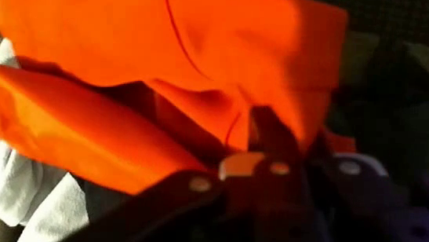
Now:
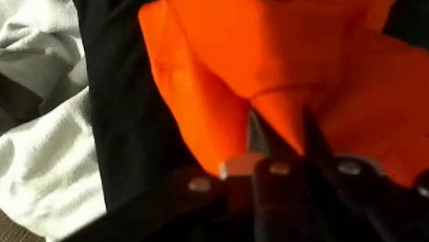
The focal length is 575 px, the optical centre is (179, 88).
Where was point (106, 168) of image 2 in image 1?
out of view
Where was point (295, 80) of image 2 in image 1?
moved
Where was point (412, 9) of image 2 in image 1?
[398, 122]
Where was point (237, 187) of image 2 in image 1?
on the gripper
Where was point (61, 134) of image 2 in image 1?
out of view
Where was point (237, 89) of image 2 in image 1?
moved
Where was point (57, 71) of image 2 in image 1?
out of view
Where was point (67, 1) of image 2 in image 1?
hidden
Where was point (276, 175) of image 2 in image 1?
on the gripper
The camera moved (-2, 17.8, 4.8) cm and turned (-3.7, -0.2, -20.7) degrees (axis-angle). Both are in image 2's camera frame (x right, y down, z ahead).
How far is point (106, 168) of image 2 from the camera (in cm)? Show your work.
Same point in image 1: out of view, so can't triangulate
Estimated depth ≈ 51.9 cm
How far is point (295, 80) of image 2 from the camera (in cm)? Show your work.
Same point in image 1: it moved, so can't triangulate
Estimated depth ≈ 14.7 cm
